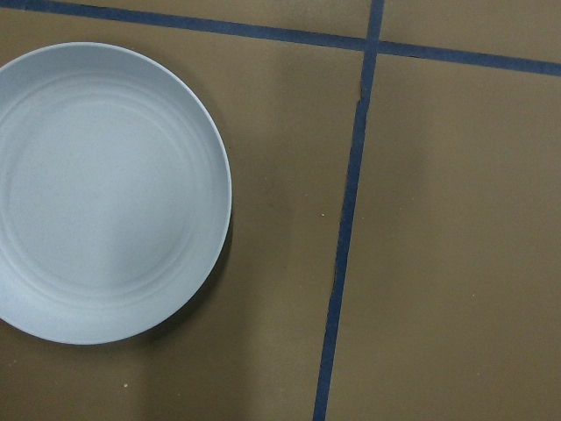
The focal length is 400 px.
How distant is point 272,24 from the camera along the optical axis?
32.7cm

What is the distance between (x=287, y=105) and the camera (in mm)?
328

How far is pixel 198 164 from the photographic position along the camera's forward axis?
0.317 meters

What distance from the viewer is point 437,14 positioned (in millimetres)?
324

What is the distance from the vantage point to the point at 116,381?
1.109ft

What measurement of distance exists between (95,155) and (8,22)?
0.447 ft

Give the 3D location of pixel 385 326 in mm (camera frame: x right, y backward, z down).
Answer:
(86, -332, 97)

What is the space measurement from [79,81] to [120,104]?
3.5cm

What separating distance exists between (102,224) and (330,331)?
20.4cm

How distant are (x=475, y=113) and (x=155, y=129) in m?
0.256

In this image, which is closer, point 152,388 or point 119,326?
point 119,326

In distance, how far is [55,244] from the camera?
1.053 feet

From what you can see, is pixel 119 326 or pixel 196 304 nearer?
pixel 119 326

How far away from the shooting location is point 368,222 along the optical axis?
330mm

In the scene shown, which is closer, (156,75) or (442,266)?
(156,75)

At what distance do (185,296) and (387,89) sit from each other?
0.752ft

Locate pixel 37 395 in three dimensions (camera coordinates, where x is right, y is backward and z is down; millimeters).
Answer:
(-205, -339, 157)

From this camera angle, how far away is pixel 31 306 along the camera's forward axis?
31.5 centimetres

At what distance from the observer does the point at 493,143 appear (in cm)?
32.6

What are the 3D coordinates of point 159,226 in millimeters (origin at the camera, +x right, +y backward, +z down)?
(-97, -323, 14)

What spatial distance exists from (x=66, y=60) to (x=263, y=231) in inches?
7.84
